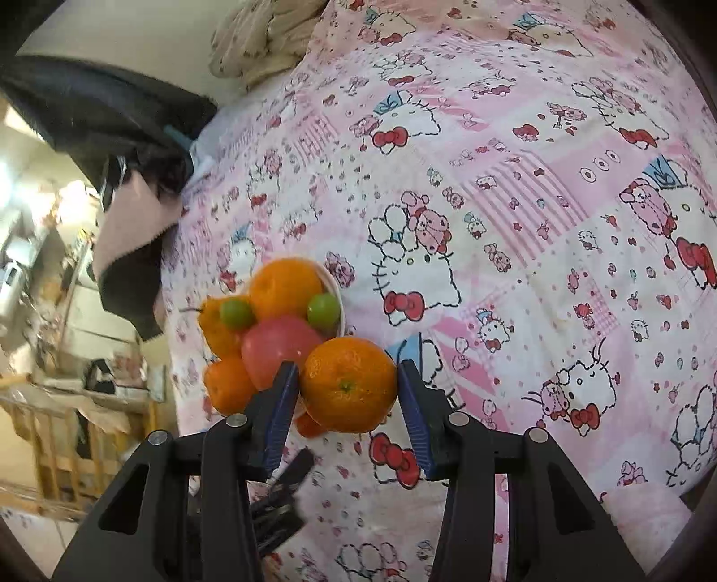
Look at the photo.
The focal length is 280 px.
the mandarin located at x=350, y=384 observed depth: 11 cm
Distance (the spot at pixel x=471, y=440, the mandarin located at x=350, y=384): 6 cm
the pink bedspread located at x=537, y=201 camera range: 19 cm
distance from camera to the bowl located at x=334, y=286: 28 cm
z offset the spot at pixel x=461, y=209 from the spot at pixel x=322, y=420: 12 cm
the spot at pixel x=241, y=391 z distance from camera: 24 cm
